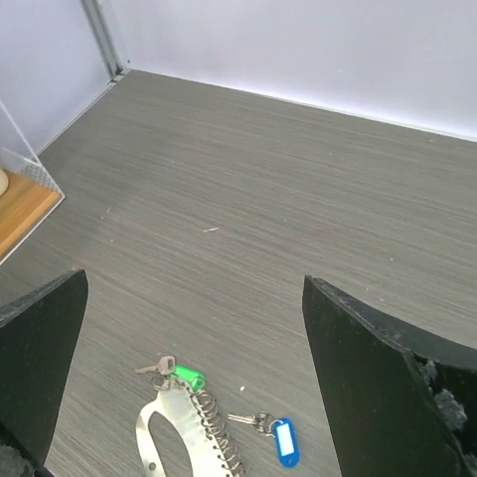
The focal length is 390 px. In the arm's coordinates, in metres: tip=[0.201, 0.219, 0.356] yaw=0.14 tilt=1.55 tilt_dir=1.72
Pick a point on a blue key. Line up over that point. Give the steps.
Blue key: at (284, 436)
Going straight down, the gripper lands at: (263, 450)
Gap right in the picture: about 0.024 m
Gap up in the picture: about 0.010 m
Picture right, in the arm's axes = (cos(yaw), sin(yaw)) = (cos(0.14), sin(0.14)) = (0.990, 0.140)
Picture up, in the arm's axes = (-sin(yaw), cos(yaw)) = (-0.140, 0.990)
Move = gap right * picture right + gap up * picture up = 0.024 * (0.990, 0.140) + 0.010 * (-0.140, 0.990) = (0.022, 0.013) m
New position = tip + move = (0.201, 0.219) + (0.022, 0.013) = (0.223, 0.232) m
Length of the move = sqrt(0.022^2 + 0.013^2) = 0.026 m
Lined up before the move (within 0.02 m)? 0.026 >= 0.02, so no
